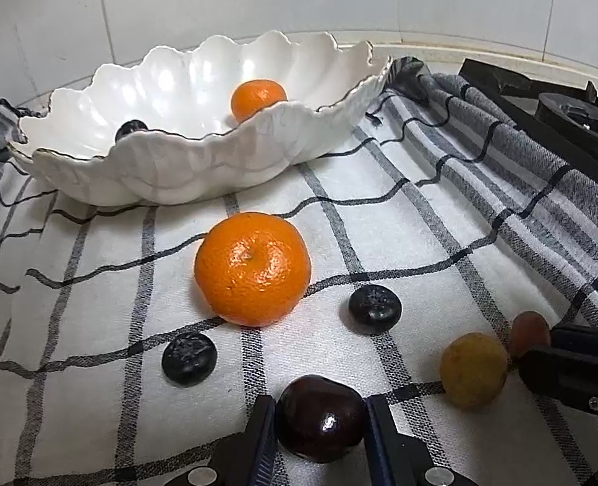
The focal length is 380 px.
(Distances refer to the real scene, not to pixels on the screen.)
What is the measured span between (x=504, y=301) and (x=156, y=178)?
17.6 centimetres

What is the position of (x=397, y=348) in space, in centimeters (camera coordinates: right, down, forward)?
(4.0, 4.1, 14.4)

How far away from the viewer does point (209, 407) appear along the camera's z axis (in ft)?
0.420

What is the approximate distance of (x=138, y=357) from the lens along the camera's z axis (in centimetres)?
14.7

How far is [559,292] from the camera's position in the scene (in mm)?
152

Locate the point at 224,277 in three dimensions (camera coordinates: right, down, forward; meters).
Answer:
(-0.027, 0.012, 0.138)

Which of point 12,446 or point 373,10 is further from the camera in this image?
point 373,10

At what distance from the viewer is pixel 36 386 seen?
13.4 cm

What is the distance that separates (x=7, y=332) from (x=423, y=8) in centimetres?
51.7

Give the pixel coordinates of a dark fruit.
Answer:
(131,128)

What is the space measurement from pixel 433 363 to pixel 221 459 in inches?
3.64

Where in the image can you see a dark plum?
(321, 419)

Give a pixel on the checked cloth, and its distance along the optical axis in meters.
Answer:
[89,384], 0.136 meters

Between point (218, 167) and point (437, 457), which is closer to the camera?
point (437, 457)

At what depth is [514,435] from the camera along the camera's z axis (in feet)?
0.360

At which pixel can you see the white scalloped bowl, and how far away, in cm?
(201, 174), 18.4 cm

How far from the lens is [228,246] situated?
0.142 m

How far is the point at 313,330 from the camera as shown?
0.502ft

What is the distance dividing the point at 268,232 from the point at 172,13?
1.140 feet

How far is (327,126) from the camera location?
0.659 feet
